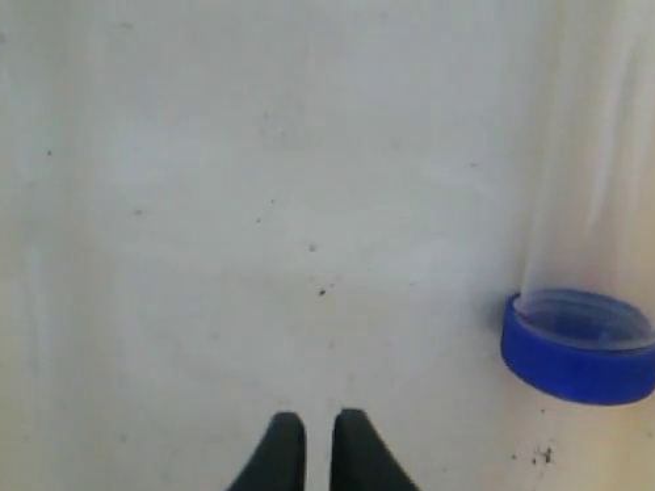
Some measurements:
Determine the lateral and vertical displacement of the end effector required to align it with the blue cap seen at (580, 374) in the gripper's frame. Roughly is fine.
=> right: 0.05 meters / up: 0.01 meters
Give the depth of the blue cap seen at (580, 374) relative to the camera. Roughly is fine.
=> 0.13 meters
